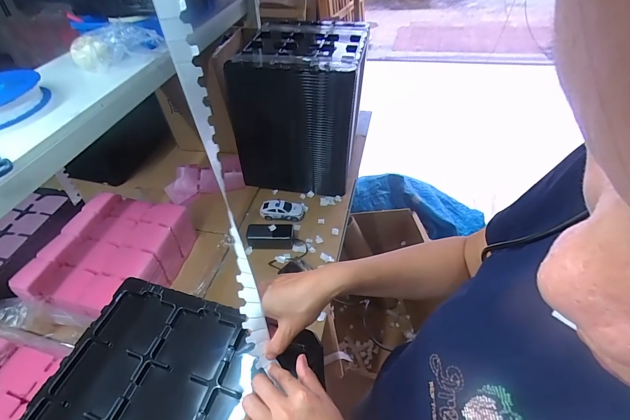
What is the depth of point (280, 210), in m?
0.959
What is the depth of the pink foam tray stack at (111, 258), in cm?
83.6
